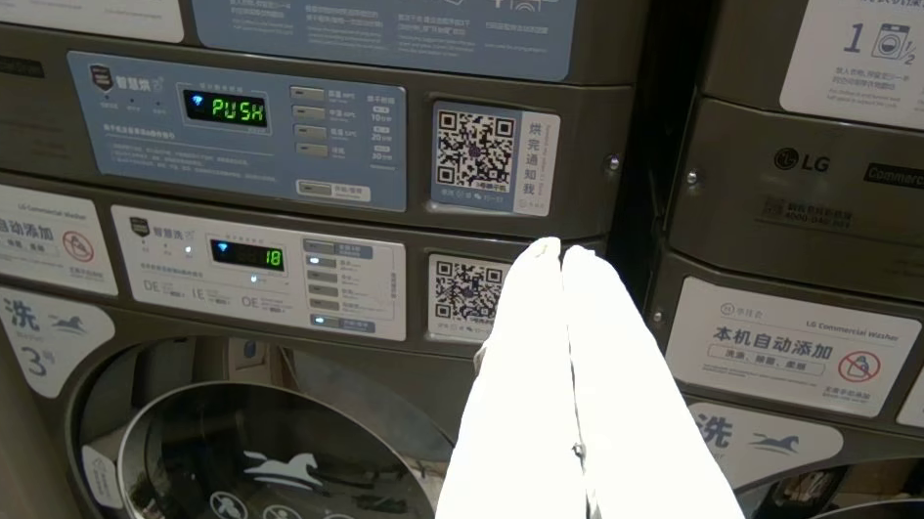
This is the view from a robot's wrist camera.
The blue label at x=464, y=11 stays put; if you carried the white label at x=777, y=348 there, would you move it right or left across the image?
left
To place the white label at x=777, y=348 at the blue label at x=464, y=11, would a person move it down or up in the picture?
up
